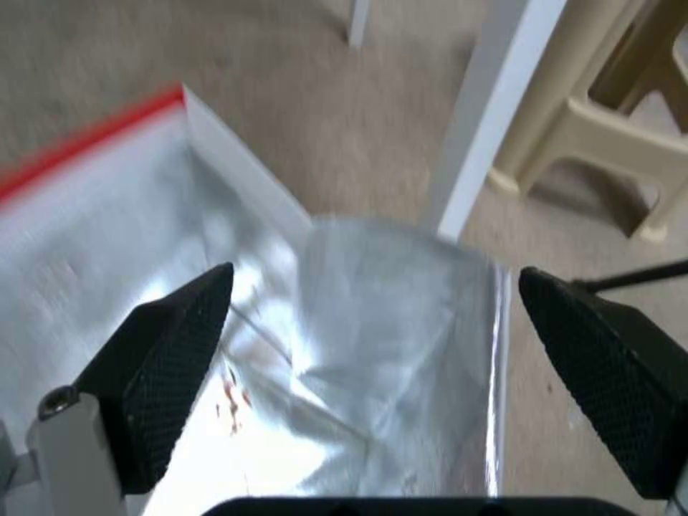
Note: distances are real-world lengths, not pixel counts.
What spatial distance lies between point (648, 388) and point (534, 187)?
2.011 ft

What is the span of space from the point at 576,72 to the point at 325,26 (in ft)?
1.629

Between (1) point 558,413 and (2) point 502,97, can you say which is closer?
(2) point 502,97

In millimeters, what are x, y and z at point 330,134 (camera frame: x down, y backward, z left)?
(-159, -596, 28)

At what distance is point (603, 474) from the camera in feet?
1.304

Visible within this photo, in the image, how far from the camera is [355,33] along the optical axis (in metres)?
0.749

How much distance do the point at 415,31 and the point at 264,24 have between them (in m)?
0.344

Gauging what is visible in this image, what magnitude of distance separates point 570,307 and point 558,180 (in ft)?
2.079

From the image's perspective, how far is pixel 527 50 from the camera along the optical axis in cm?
24.6

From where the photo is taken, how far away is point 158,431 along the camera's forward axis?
0.075 m

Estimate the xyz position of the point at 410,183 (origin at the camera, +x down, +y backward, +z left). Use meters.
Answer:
(-0.092, -0.570, -0.104)

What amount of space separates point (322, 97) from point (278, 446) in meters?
0.468

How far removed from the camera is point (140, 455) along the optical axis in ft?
0.227

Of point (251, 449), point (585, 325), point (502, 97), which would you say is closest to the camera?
point (585, 325)

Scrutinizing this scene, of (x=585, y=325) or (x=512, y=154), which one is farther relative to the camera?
(x=512, y=154)

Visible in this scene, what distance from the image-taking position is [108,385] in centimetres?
6.5

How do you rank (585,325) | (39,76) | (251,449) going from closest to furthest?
(585,325) → (251,449) → (39,76)

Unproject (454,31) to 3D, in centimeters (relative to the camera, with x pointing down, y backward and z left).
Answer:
(-41.2, -83.9, -26.0)

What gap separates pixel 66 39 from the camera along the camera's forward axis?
0.595 m

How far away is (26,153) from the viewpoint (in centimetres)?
47.7

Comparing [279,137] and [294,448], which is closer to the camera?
[294,448]

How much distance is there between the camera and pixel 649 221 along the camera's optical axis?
1.980ft

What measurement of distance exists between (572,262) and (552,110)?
178 millimetres
